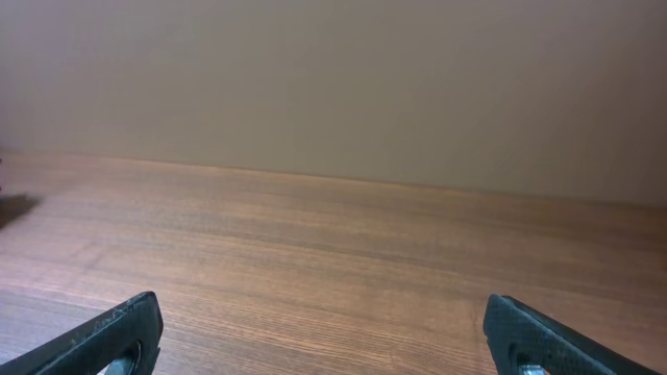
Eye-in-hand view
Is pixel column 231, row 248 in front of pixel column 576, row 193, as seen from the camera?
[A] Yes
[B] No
A
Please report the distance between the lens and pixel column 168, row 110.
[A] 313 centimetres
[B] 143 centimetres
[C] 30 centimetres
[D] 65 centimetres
D
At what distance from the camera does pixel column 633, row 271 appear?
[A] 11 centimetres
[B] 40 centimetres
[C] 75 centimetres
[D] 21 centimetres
B
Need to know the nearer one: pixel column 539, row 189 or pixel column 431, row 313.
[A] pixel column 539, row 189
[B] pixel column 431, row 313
B
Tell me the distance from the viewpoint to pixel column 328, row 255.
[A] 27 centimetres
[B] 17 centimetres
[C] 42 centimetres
C
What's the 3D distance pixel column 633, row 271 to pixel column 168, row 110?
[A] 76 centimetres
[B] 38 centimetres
A
